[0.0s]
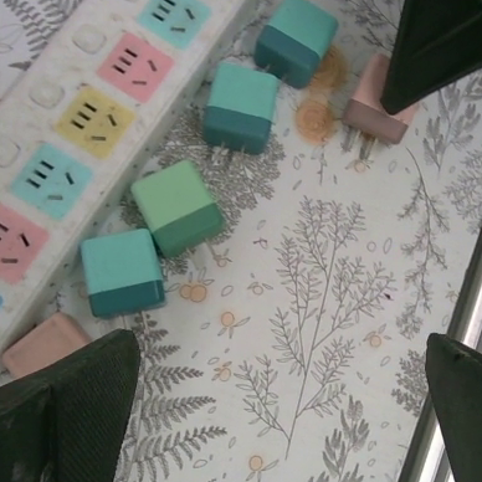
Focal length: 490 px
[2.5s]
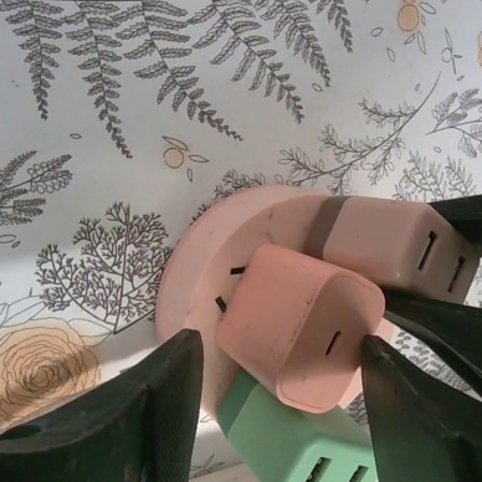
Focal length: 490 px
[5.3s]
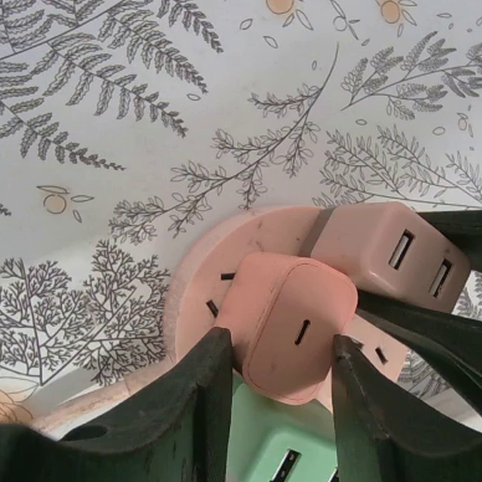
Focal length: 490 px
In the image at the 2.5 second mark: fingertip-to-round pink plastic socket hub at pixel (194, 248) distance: 2 inches
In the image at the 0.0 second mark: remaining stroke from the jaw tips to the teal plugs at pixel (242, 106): 7 inches
